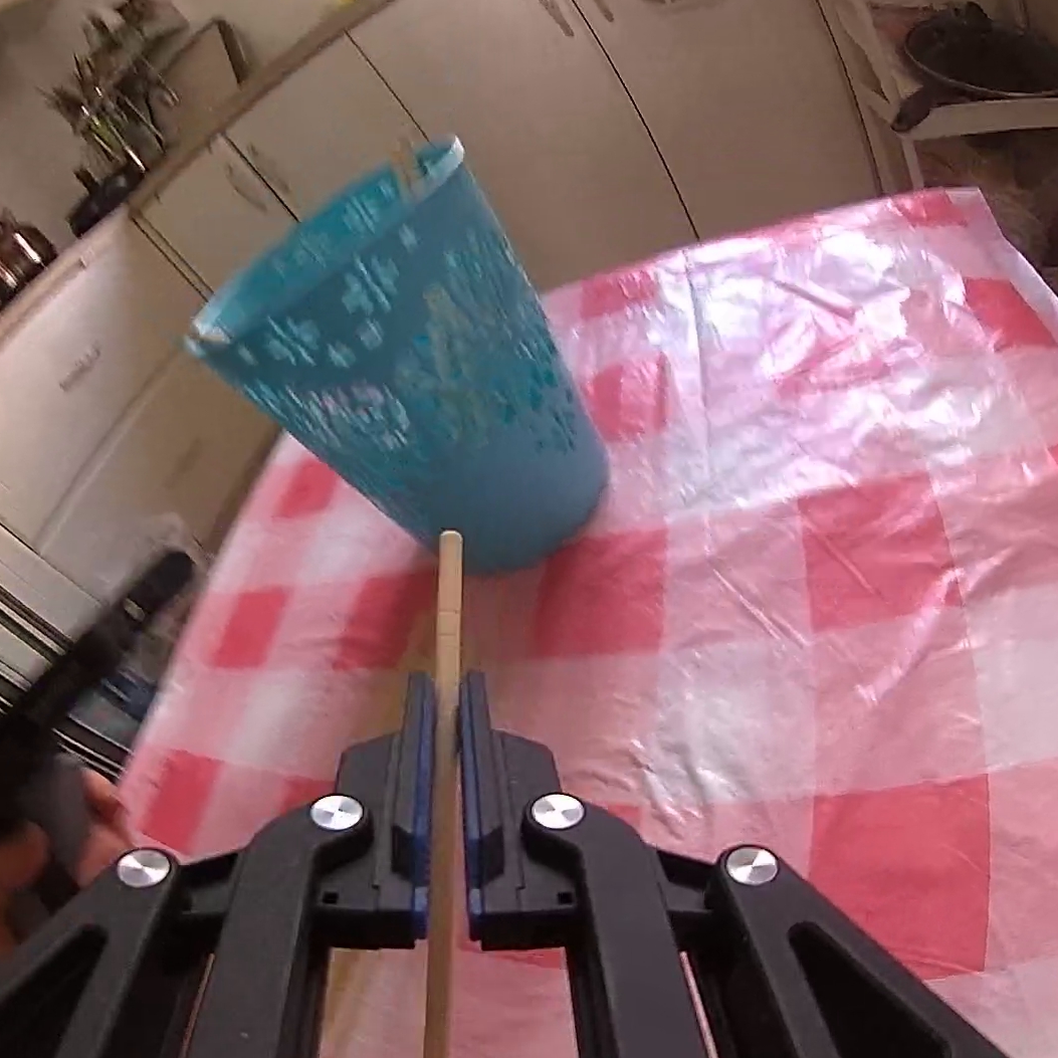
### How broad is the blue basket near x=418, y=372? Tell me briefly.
102 mm wide.

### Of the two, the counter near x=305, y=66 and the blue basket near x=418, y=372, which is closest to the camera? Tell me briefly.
I'd say the blue basket.

